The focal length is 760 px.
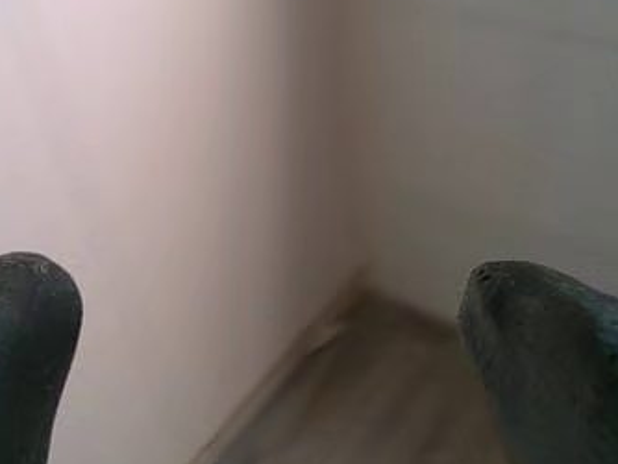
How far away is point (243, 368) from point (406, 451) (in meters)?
0.215

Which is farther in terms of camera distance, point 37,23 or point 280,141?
point 280,141

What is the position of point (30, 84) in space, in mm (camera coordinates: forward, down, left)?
(516, -106, 199)

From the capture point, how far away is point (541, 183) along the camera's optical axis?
33.43 inches

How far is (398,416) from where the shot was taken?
0.935 metres

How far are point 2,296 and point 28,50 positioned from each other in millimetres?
474

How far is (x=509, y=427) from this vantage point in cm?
9.4

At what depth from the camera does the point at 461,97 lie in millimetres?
830

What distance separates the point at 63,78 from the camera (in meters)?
0.538

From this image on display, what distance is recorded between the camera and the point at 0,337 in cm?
7.2

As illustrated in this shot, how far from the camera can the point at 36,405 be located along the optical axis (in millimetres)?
79

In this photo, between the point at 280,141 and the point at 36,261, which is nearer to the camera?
the point at 36,261

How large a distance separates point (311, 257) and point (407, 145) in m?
0.193

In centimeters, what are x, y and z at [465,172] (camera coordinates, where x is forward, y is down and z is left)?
(88.7, -6.8, -17.6)

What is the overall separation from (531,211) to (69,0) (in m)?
0.569

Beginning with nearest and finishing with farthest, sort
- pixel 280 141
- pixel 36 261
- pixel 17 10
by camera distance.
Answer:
pixel 36 261
pixel 17 10
pixel 280 141

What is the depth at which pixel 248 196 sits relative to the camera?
0.820 m

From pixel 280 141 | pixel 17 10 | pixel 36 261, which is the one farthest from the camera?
pixel 280 141

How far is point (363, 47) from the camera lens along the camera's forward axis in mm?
854

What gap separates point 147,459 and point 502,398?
81.0 cm

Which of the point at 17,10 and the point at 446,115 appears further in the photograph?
the point at 446,115

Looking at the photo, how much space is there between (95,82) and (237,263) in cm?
33.1

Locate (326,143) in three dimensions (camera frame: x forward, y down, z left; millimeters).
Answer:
(913, -107, -19)
